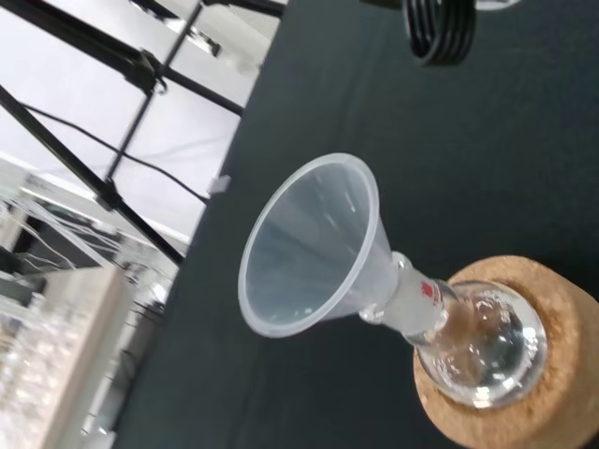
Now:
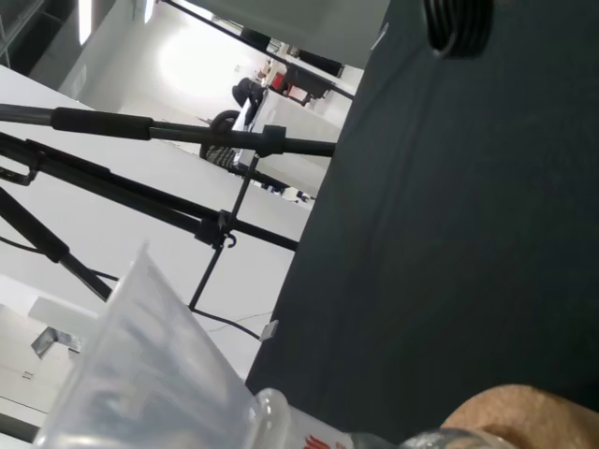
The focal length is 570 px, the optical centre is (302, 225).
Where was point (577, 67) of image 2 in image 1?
[560, 20]
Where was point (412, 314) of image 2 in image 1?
[393, 192]
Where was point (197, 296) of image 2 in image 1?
[127, 141]
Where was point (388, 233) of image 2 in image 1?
[364, 118]
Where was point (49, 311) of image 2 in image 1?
out of view
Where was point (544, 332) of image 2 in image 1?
[515, 220]
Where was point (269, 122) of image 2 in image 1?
out of view
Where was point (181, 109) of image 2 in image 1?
out of view
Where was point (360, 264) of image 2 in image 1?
[332, 140]
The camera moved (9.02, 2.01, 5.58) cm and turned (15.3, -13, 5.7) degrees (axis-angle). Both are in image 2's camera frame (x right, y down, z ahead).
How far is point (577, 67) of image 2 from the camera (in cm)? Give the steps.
Same point in image 1: (560, 20)
Lens distortion: small
Corrected for the turn = (560, 20) rotated by (-15.3, 13, -5.7) degrees = (695, 133)
Parallax in x = 695 − 577 = 118 px
Pixels from centre = 695 − 302 = 393 px
Depth = (focal length × move right − pixels from centre × move ahead) ÷ parallax = (570 × 9.02 − 393 × 5.58) ÷ 118 = (5141.4 − 2192.94) ÷ 118 = 2948.46 ÷ 118 = 25.0 cm
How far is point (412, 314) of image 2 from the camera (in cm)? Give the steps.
Same point in image 1: (393, 192)
Lens distortion: small
Corrected for the turn = (393, 192) rotated by (-15.3, 13, -5.7) degrees = (541, 333)
Parallax in x = 541 − 412 = 129 px
Pixels from centre = 541 − 302 = 239 px
Depth = (focal length × move right − pixels from centre × move ahead) ÷ parallax = (570 × 9.02 − 239 × 5.58) ÷ 129 = (5141.4 − 1333.62) ÷ 129 = 3807.78 ÷ 129 = 29.5 cm
